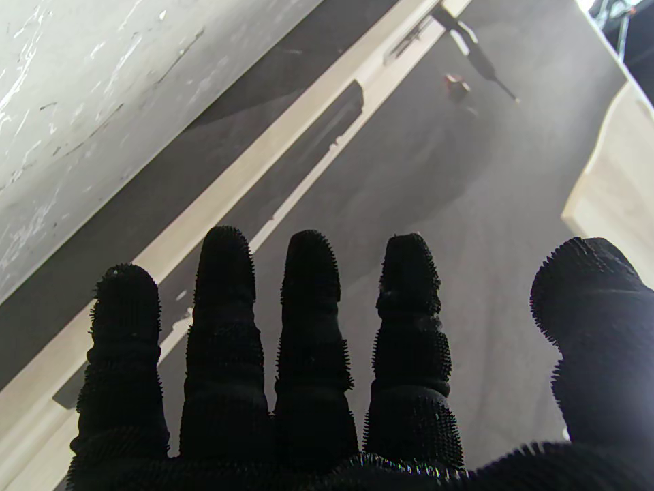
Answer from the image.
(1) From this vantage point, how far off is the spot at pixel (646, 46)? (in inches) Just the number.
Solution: 135.1
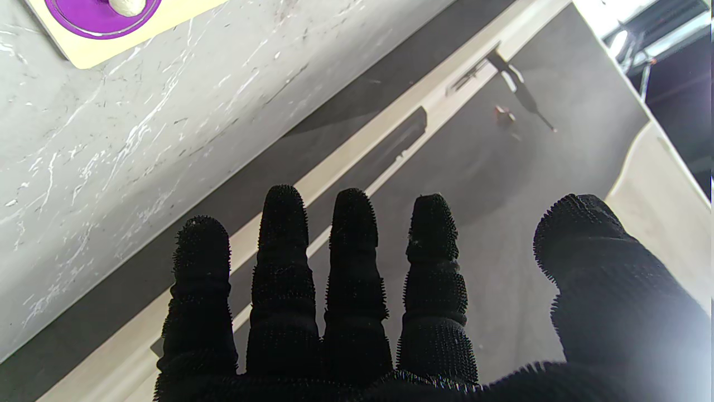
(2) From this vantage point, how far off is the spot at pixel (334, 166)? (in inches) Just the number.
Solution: 20.6
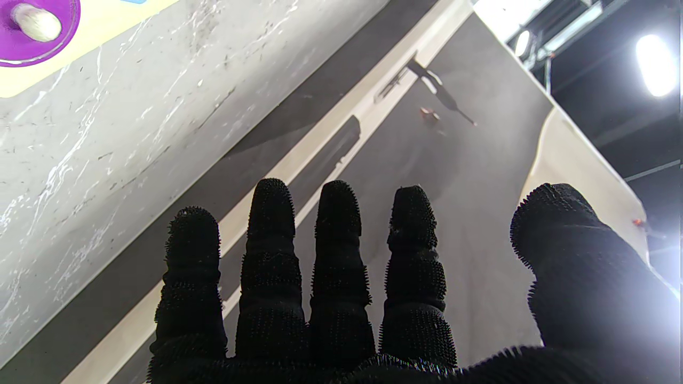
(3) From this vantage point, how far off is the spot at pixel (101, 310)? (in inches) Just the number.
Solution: 14.0
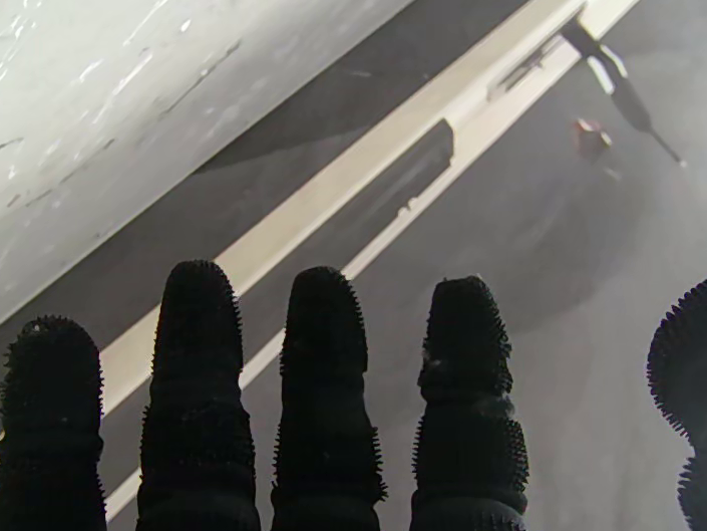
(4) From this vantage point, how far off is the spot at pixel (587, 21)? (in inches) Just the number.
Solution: 32.0
